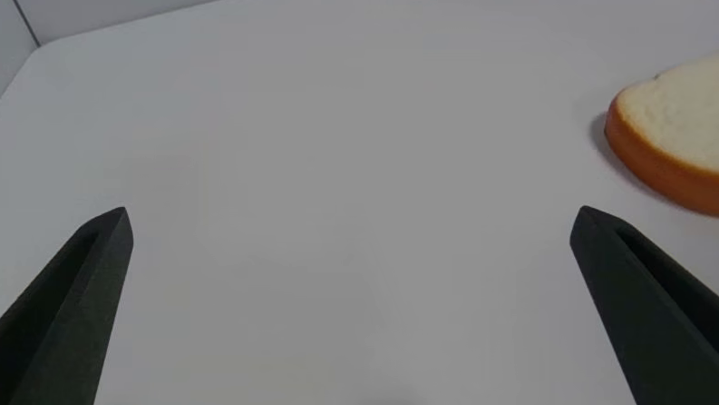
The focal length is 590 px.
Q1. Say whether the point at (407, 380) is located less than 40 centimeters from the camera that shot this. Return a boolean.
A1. true

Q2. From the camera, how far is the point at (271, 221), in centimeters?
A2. 30.7 centimeters

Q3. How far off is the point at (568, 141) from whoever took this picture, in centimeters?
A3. 31.9 centimeters

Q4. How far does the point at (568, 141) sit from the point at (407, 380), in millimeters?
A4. 166 millimeters

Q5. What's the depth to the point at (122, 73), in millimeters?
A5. 511 millimeters

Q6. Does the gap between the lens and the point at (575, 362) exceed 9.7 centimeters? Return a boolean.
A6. true

